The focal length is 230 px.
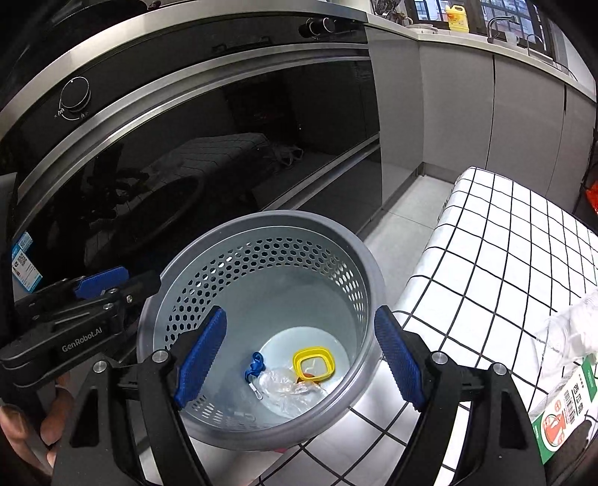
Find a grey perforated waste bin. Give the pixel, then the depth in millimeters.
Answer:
(359, 262), 208 millimeters

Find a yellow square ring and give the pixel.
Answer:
(313, 363)

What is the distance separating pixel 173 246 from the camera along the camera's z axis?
1.094 feet

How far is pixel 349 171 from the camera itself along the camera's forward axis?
59.2 cm

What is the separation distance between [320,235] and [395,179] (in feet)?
2.453

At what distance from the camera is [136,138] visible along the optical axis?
21.7 cm

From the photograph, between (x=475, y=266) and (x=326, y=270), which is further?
(x=326, y=270)

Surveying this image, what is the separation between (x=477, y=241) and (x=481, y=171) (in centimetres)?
19.7

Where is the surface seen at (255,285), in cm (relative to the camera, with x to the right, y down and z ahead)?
(-7.3, 4.8, 36.1)

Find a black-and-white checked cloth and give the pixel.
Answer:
(505, 262)

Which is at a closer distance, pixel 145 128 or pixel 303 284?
pixel 145 128

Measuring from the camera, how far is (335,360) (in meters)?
0.384

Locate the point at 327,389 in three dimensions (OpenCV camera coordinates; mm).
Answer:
(44, 219, 329)

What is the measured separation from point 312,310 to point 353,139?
1.468 ft

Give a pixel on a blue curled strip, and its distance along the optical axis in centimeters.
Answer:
(255,365), 39.6 centimeters

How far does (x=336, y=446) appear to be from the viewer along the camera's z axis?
0.122m

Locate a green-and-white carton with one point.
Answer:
(564, 411)

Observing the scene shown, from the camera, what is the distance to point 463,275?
0.634ft

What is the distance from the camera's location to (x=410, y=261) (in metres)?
0.742

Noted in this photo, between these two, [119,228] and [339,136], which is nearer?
[119,228]

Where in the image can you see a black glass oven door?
(168,180)

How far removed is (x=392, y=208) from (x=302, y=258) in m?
0.782

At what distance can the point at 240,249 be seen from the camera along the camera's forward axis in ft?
1.046
